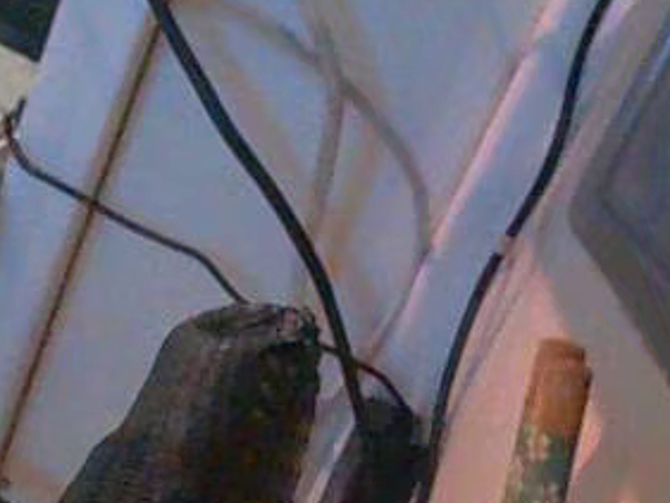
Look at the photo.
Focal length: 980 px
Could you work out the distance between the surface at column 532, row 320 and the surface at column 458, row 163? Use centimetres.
About 10.1 centimetres.
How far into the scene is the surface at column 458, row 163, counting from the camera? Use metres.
About 0.478 metres.
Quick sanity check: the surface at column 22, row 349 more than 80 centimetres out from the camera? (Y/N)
N.
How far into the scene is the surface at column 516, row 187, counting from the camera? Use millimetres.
About 475 millimetres.
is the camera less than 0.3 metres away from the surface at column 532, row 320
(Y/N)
N.
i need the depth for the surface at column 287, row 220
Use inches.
About 16.3 inches.
